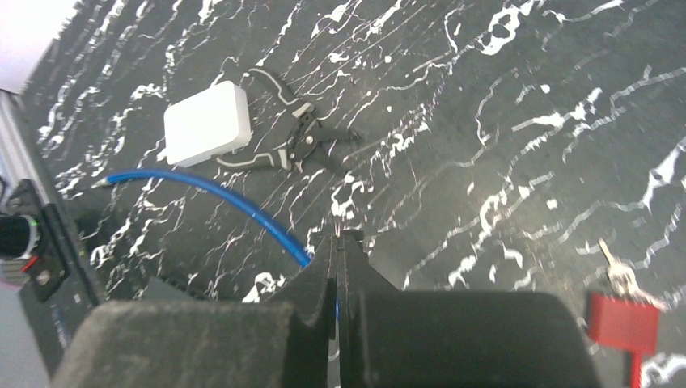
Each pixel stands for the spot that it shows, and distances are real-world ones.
range point column 496, row 186 to point column 58, row 84: 660 millimeters
depth margin point column 58, row 63 over point column 622, row 86: 308 millimeters
depth offset point column 58, row 84 relative to point column 614, row 55: 297 millimeters
distance camera to point column 248, row 310: 34 millimeters
